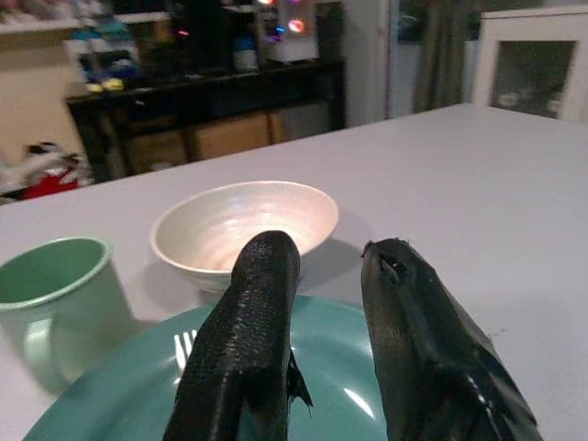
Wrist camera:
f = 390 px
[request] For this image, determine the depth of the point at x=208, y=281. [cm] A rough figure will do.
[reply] Around 27 cm
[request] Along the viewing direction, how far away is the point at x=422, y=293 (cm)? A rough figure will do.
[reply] Around 7 cm
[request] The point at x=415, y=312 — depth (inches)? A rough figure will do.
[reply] Around 3 in
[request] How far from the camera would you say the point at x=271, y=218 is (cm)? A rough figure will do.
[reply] Around 37 cm
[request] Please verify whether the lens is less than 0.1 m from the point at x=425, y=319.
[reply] Yes
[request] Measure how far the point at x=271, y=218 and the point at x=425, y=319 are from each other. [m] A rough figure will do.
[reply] Around 0.31 m
